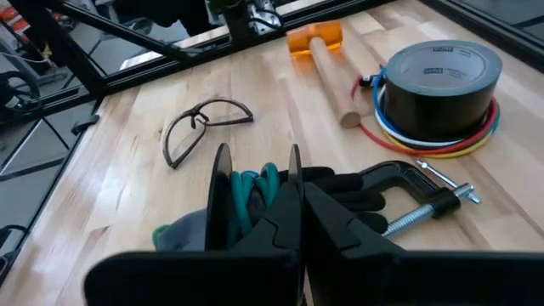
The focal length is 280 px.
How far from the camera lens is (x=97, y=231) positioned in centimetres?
36.2

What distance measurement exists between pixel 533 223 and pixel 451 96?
0.127 meters

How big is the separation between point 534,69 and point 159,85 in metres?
0.645

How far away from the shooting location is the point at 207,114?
478 mm

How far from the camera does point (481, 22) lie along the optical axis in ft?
1.375

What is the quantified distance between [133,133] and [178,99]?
4.17 inches

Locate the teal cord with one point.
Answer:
(271, 179)

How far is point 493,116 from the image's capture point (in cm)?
29.2

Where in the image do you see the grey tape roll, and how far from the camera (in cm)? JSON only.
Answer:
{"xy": [439, 78], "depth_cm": 32.2}

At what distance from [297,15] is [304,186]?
2.070 feet

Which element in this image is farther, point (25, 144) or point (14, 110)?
point (25, 144)

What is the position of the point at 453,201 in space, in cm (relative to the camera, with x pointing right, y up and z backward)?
(16.4, -4.6, -24.4)

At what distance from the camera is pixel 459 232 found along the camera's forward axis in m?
0.241

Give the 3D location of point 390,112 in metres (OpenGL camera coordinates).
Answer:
(0.143, 0.045, -0.327)

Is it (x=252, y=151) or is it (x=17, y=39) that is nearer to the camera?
(x=252, y=151)

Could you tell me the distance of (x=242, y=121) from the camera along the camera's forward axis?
1.418ft

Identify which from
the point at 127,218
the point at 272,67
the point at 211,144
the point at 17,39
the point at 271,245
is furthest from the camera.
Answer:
the point at 17,39

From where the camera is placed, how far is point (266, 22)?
60.1cm

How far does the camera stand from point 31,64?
3003mm
